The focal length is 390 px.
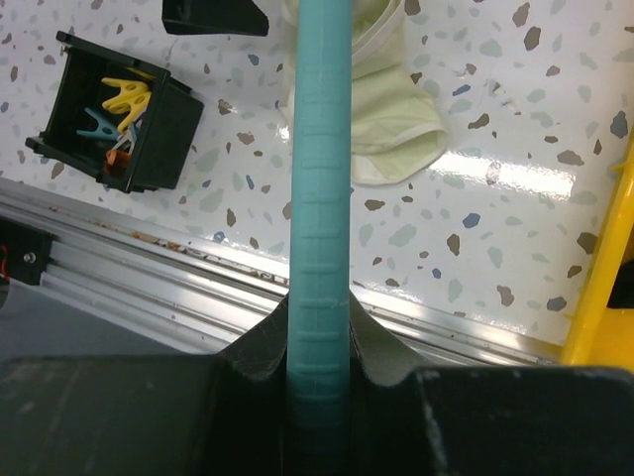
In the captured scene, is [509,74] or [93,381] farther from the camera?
[509,74]

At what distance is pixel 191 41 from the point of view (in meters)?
0.428

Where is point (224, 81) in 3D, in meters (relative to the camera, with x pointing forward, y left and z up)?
(0.418, 0.108, 0.175)

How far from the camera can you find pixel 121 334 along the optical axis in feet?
1.502

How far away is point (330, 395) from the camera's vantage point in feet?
0.230

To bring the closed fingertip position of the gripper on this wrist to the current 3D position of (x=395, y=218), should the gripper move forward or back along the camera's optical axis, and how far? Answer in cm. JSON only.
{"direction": "forward", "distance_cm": 22.0}

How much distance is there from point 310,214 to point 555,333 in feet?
1.126

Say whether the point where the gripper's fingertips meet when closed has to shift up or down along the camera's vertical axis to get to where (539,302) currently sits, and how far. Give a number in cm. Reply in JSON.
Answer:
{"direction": "down", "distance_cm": 3.3}

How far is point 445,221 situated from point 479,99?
113 mm

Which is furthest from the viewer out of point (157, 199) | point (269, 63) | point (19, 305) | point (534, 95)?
point (19, 305)

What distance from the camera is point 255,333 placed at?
9.5 centimetres

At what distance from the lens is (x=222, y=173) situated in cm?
42.1

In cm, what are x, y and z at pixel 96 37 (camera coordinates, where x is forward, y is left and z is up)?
(46.5, 27.6, 25.0)

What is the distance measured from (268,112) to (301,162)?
1.180 feet

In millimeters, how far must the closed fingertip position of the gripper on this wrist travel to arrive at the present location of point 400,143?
249

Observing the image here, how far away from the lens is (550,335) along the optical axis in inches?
13.19

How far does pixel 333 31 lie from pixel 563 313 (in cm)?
34.3

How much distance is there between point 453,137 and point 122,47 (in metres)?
0.394

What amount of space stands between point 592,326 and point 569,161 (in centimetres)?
14.2

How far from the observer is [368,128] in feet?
1.199

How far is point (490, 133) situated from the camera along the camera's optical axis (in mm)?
345

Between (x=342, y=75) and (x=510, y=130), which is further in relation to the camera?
(x=510, y=130)

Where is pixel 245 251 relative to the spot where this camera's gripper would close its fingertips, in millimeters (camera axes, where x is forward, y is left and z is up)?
(266, 83, 10)

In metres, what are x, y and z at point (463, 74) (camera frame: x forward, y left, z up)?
(0.350, -0.125, 0.153)

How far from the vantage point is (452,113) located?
0.354 m

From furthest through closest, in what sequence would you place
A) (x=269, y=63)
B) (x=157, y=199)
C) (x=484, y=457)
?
(x=157, y=199)
(x=269, y=63)
(x=484, y=457)
